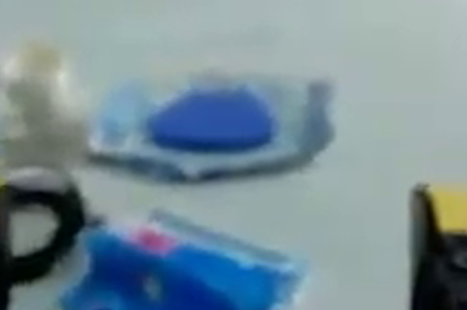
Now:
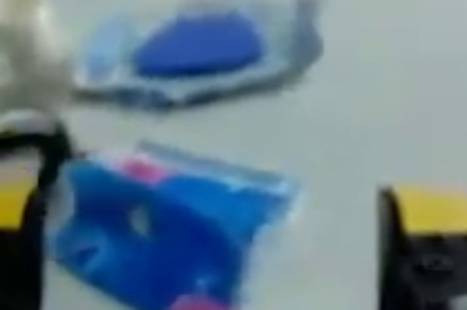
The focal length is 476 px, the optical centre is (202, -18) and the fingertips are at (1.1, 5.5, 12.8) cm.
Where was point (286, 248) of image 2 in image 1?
out of view
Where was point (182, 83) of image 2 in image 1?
[195, 157]
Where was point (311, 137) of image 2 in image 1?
[321, 219]
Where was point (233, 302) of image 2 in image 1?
out of view
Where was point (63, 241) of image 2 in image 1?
[74, 300]
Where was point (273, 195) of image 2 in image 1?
[282, 273]
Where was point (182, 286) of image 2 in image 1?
out of view
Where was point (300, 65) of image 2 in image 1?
[310, 151]
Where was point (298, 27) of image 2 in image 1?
[310, 113]
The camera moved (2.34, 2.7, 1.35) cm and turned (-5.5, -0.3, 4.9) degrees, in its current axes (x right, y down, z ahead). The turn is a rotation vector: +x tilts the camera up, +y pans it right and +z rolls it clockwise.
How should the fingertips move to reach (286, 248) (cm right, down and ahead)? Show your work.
Match in image 1: out of view, so can't triangulate
Depth ~ 22.7 cm
Right of the camera ~ 4.6 cm
Down from the camera ~ 14.6 cm
Offset = (right, down, depth) - fingertips = (4.6, 14.6, 22.7) - (1.1, 5.5, 12.8) = (3.5, 9.1, 9.9) cm
Between the fingers? no
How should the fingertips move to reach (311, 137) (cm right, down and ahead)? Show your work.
Match in image 1: (321, 219)
Lens distortion: too large to triangulate
Depth ~ 29.6 cm
Right of the camera ~ 7.2 cm
Down from the camera ~ 10.2 cm
Offset = (right, down, depth) - fingertips = (7.2, 10.2, 29.6) - (1.1, 5.5, 12.8) = (6.1, 4.7, 16.8) cm
Between the fingers? no
